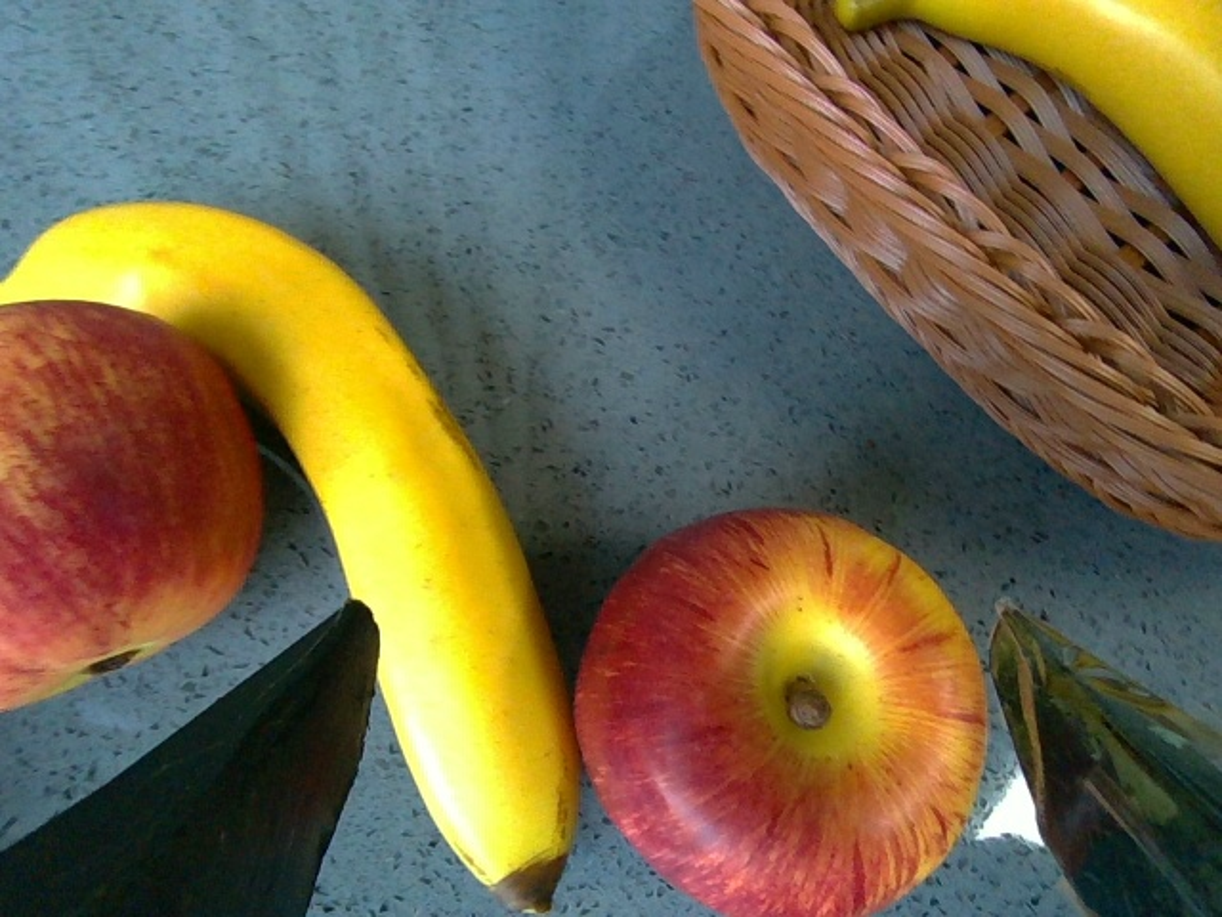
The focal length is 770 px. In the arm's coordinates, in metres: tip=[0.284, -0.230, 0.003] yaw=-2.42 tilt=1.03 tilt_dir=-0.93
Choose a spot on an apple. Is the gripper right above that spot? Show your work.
Apple: at (783, 717)
Spot straight below the gripper: (639, 674)
Gap right in the image ~ 0.024 m
Gap up in the image ~ -0.006 m
Image right, in the arm's axes = (cos(yaw), sin(yaw)) = (cos(-2.42), sin(-2.42)) = (-0.751, -0.661)
Image up, in the arm's axes = (-sin(yaw), cos(yaw)) = (0.661, -0.751)
Move = gap right * image right + gap up * image up = 0.024 * (-0.751, -0.661) + (-0.006) * (0.661, -0.751) = (-0.022, -0.011) m
Target = tip + move = (0.284, -0.230) + (-0.022, -0.011) = (0.262, -0.241) m
Length of the move = sqrt((-0.022)**2 + (-0.011)**2) = 0.025 m
Lined up (within 0.02 m)? 0.025 >= 0.02, so no
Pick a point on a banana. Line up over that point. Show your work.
Banana: at (472, 686)
Spot straight below the gripper: (639, 674)
Gap right in the image ~ -0.026 m
Gap up in the image ~ 0.003 m
Image right, in the arm's axes = (cos(yaw), sin(yaw)) = (cos(-2.42), sin(-2.42)) = (-0.751, -0.661)
Image up, in the arm's axes = (-sin(yaw), cos(yaw)) = (0.661, -0.751)
Move = gap right * image right + gap up * image up = -0.026 * (-0.751, -0.661) + 0.003 * (0.661, -0.751) = (0.022, 0.015) m
Target = tip + move = (0.284, -0.230) + (0.022, 0.015) = (0.306, -0.215) m
Length of the move = sqrt(0.022**2 + 0.015**2) = 0.027 m
Lined up before moving (within 0.02 m)? 0.027 >= 0.02, so no
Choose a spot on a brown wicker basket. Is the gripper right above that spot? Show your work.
Brown wicker basket: at (1079, 306)
Spot straight below the gripper: (639, 674)
Gap right in the image ~ 0.091 m
Gap up in the image ~ 0.077 m
Image right, in the arm's axes = (cos(yaw), sin(yaw)) = (cos(-2.42), sin(-2.42)) = (-0.751, -0.661)
Image up, in the arm's axes = (-sin(yaw), cos(yaw)) = (0.661, -0.751)
Move = gap right * image right + gap up * image up = 0.091 * (-0.751, -0.661) + 0.077 * (0.661, -0.751) = (-0.017, -0.118) m
Target = tip + move = (0.284, -0.230) + (-0.017, -0.118) = (0.267, -0.348) m
Length of the move = sqrt((-0.017)**2 + (-0.118)**2) = 0.119 m
Lined up (within 0.02 m)? 0.119 >= 0.02, so no
